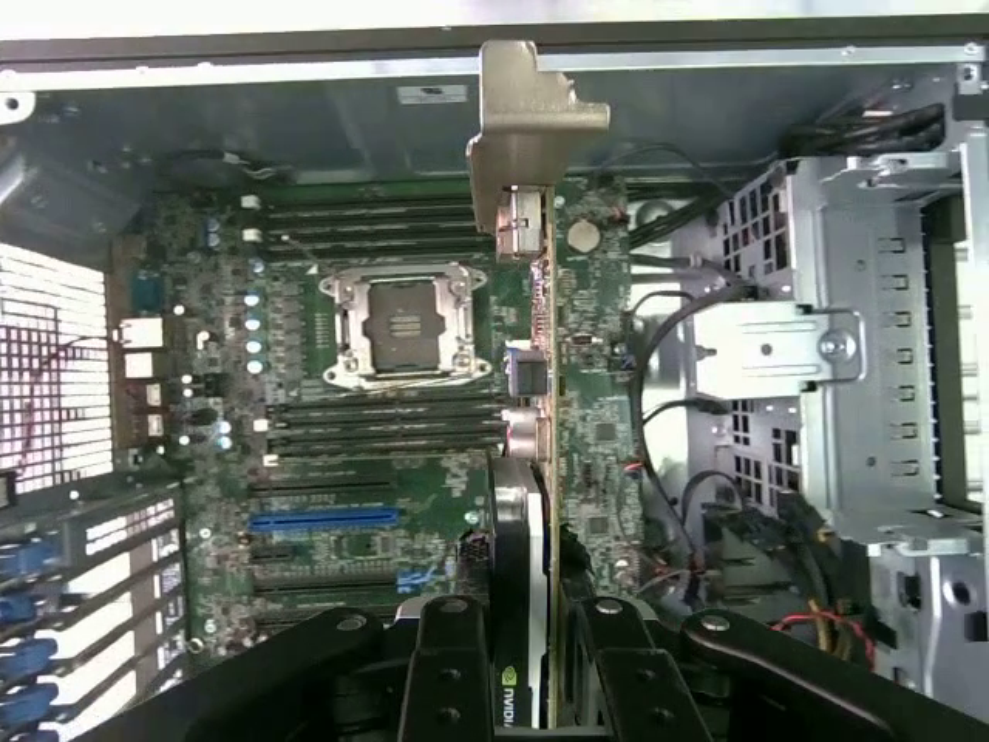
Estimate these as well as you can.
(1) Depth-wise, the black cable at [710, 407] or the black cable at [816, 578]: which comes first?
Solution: The black cable at [816, 578].
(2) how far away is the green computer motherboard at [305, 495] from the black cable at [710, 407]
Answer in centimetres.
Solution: Roughly 26.3 cm.
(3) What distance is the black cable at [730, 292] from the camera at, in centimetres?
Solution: Roughly 31.4 cm.
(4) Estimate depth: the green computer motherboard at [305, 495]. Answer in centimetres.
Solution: Roughly 37.5 cm.
